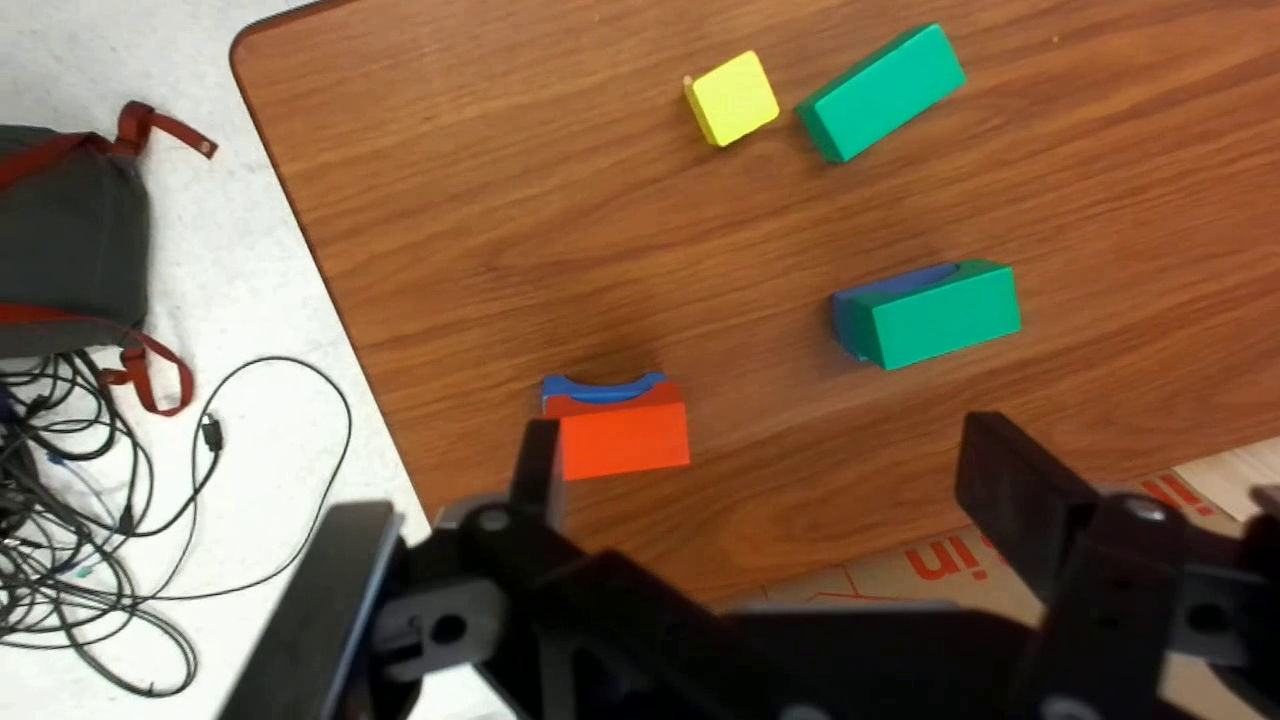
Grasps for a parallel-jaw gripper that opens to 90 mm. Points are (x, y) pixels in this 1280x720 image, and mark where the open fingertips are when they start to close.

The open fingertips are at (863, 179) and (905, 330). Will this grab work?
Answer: No

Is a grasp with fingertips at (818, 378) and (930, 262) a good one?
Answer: No

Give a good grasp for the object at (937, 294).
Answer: [[908, 230], [943, 377]]

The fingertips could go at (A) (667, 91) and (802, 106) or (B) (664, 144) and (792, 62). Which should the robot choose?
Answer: B

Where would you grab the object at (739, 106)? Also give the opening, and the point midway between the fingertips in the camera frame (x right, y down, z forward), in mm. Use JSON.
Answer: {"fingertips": [[675, 131], [779, 74]], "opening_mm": 51, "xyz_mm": [39, -115, 327]}

